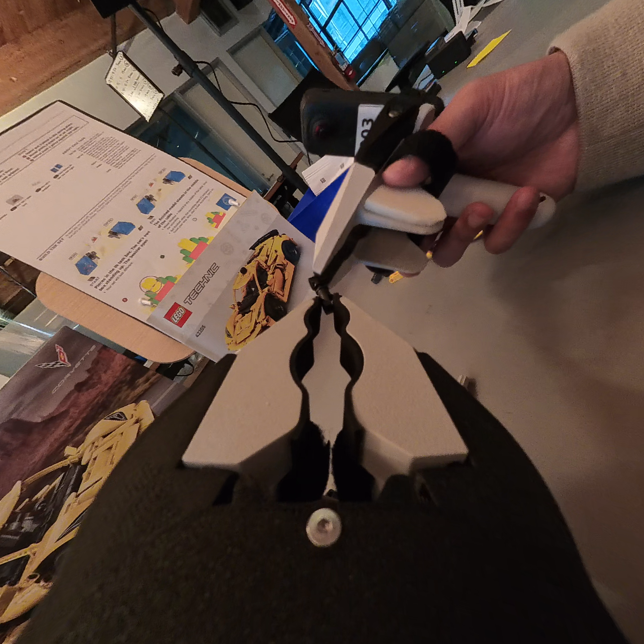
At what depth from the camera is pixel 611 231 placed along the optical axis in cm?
18.6

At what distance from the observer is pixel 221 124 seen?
424.1 centimetres

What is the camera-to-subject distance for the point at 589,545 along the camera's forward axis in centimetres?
11.5

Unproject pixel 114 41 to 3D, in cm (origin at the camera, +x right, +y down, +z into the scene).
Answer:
(-217.3, -294.1, 315.6)

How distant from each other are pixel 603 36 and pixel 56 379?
22.80 inches

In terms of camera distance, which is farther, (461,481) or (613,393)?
(613,393)

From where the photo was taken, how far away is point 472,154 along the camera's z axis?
0.178 m

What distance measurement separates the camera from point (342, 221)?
0.152 meters

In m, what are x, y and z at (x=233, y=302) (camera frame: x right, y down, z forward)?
(-0.130, -0.030, 0.433)

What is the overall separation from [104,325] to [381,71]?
18.270ft

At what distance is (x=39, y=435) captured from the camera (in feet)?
1.160

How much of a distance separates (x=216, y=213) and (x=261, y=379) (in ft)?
1.659

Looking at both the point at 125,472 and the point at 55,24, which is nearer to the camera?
the point at 125,472

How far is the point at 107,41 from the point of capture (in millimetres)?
3409

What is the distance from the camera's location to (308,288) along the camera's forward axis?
504mm

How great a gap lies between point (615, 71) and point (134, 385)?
0.548 meters

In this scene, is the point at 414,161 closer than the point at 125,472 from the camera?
No

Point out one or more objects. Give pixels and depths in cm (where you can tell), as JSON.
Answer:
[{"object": "tiny black peg", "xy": [324, 292]}, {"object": "booklet", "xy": [228, 279], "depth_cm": 43.7}, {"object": "grey table", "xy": [509, 354], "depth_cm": 18.9}, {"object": "big paper sheet", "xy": [79, 189], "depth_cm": 48.0}]
